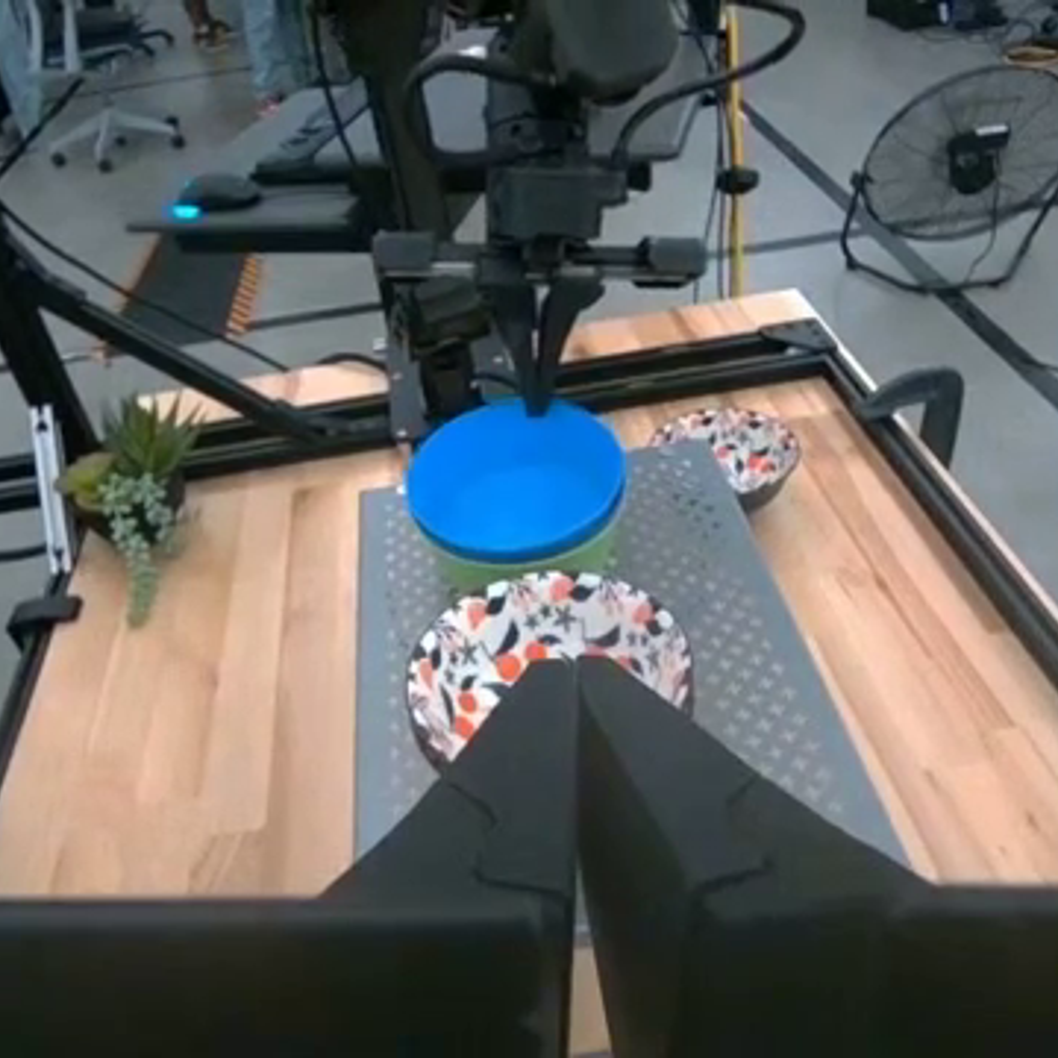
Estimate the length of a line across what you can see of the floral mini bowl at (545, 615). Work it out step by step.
Real size ≈ 12.0 cm
Opposite edges: (406, 687), (678, 626)
Apparent size = √((678 - 406)² + (687 - 626)²) = 279 px
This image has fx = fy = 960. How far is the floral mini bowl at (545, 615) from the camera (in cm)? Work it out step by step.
Distance from the camera = focal length × real size / apparent size = 960 × 12.0 / 279 = 41.3 cm
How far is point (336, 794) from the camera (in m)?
0.632
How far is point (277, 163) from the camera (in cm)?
135.7
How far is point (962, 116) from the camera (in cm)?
254.0
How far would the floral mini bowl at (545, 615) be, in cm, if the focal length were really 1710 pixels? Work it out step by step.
Distance from the camera = focal length × real size / apparent size = 1710 × 12.0 / 279 = 73.5 cm
